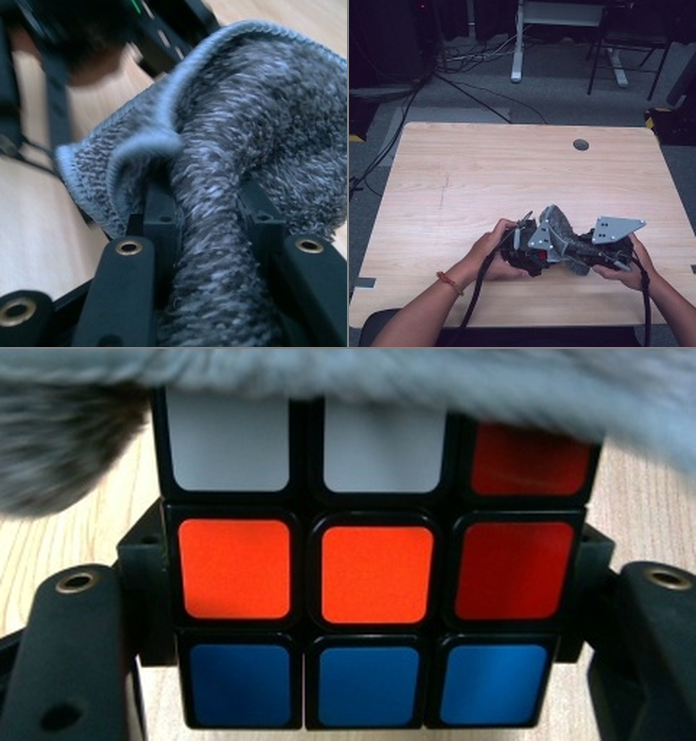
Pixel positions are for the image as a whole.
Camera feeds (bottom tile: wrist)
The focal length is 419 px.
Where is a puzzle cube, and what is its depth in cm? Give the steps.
Pixel: (372, 568)
Edges: (169, 558), (569, 581)
Size in pixels = √((569 - 169)² + (581 - 558)²) = 401 px
Real size ≈ 6.3 cm
Depth = focal length × real size / size in pixels = 419 × 6.3 / 401 = 6.6 cm
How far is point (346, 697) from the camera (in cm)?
7.1
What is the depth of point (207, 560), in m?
0.065
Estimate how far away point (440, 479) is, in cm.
6.1
